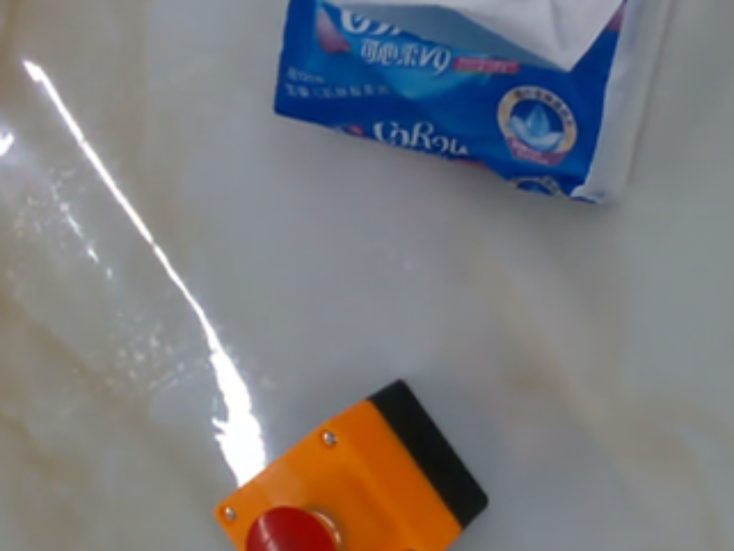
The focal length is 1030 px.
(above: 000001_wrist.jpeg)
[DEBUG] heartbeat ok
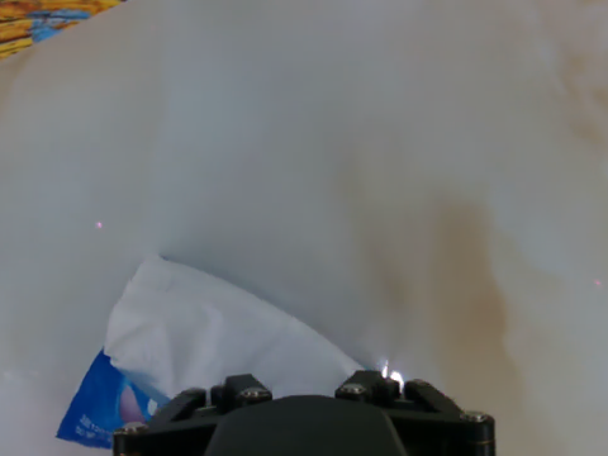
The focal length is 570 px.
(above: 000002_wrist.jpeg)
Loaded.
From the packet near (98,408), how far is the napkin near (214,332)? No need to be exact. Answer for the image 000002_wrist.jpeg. ~68 mm
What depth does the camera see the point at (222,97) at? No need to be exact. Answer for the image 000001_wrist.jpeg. 482 mm.
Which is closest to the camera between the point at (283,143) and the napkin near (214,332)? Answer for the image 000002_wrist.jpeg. It's the napkin near (214,332).
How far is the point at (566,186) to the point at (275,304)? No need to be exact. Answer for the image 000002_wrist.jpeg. About 173 mm apart.
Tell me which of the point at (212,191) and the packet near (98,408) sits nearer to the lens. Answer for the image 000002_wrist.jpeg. That would be the packet near (98,408).
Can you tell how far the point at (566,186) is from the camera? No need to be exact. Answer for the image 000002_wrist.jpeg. Close to 315 mm.
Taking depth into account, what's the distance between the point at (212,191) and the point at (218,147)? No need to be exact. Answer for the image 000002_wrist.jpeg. Close to 25 mm.
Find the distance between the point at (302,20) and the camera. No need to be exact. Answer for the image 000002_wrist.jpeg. I'd estimate 313 mm.
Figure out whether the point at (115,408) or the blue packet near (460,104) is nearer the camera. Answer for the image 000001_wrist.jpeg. The blue packet near (460,104) is the nearer one.
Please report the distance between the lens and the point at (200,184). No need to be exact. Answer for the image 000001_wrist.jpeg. Estimated at 498 mm.
